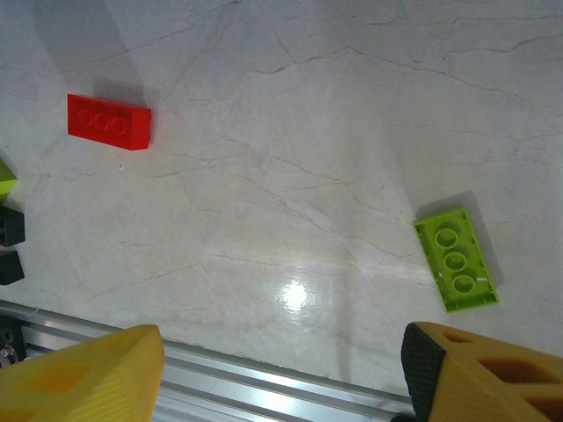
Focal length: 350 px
(1) Split the photo with one vertical cut so the green lego @ <446, 233> and the red rectangular plastic brick @ <118, 125> land in different parts: is the red rectangular plastic brick @ <118, 125> in the right or left part?
Solution: Left
(2) If this photo were rotated 90 degrees clockwise, would the red rectangular plastic brick @ <118, 125> be below or above the green lego @ <446, 233>?
Solution: Above
(3) Tearing strips off a print of this image starting at its top, which of the red rectangular plastic brick @ <118, 125> or the green lego @ <446, 233> is torn away first?
Solution: The red rectangular plastic brick
